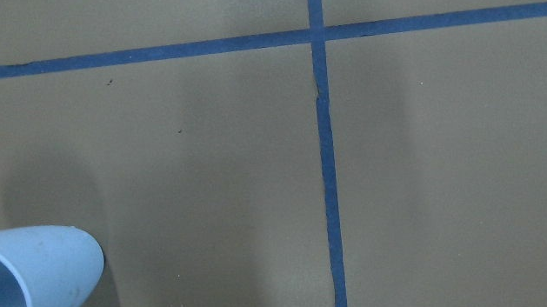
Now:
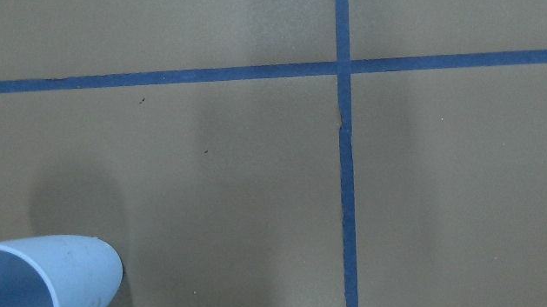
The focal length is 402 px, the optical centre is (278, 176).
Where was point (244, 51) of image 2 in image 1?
[213, 23]
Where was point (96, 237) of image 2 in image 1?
[73, 226]
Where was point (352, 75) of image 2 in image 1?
[327, 42]
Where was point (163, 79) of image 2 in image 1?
[129, 58]
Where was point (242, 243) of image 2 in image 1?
[223, 223]
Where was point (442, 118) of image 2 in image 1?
[421, 83]
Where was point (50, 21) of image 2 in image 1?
[7, 3]
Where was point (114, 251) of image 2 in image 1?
[93, 239]
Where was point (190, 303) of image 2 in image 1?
[174, 286]
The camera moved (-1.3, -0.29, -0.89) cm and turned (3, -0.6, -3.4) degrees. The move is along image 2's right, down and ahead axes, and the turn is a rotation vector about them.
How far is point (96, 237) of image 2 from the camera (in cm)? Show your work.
Match in image 1: (73, 226)
Lens distortion: small
Corrected for the turn = (73, 226) rotated by (-3, 0.6, 3.4) degrees = (74, 235)
Parallax in x = 74 − 96 = -22 px
Pixels from centre = 74 − 278 = -204 px
Depth = (focal length × move right − pixels from centre × move ahead) / parallax = (402 × (-1.3) − (-204) × (-0.89)) / (-22) = (-522.6 − 181.56) / (-22) = -704.16 / (-22) = 32.0 cm
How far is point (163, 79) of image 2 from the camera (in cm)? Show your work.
Match in image 1: (129, 58)
Lens distortion: small
Corrected for the turn = (129, 58) rotated by (-3, 0.6, 3.4) degrees = (142, 73)
Parallax in x = 142 − 163 = -21 px
Pixels from centre = 142 − 278 = -136 px
Depth = (focal length × move right − pixels from centre × move ahead) / parallax = (402 × (-1.3) − (-136) × (-0.89)) / (-21) = (-522.6 − 121.04) / (-21) = -643.64 / (-21) = 30.6 cm
